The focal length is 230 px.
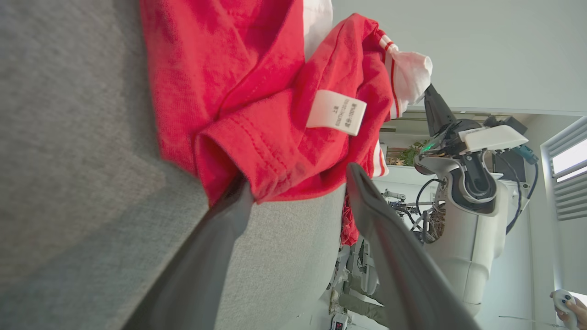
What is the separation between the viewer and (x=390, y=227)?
0.233ft

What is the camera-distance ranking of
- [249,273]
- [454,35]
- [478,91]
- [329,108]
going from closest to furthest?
[329,108] → [249,273] → [454,35] → [478,91]

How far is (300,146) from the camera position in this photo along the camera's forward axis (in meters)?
0.114

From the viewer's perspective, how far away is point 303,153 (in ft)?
0.374

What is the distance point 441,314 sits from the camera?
0.168 feet

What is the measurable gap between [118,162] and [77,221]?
0.066 feet

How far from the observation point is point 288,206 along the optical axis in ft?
0.679

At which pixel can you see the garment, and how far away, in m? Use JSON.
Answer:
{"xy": [257, 151], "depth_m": 0.087}

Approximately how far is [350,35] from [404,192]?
3.623 meters

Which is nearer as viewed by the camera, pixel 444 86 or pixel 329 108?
pixel 329 108

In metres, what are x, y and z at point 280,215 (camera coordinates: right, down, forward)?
(-0.011, 0.049, 0.195)

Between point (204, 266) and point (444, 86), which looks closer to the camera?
point (204, 266)

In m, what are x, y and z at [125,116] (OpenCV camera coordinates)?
(-0.054, -0.013, 0.070)

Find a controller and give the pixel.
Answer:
(559, 299)

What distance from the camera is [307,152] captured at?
0.115 metres

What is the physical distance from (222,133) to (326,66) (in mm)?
89

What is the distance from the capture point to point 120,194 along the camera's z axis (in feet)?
0.242

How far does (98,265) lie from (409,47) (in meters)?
0.806

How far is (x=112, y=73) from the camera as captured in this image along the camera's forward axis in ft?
0.211
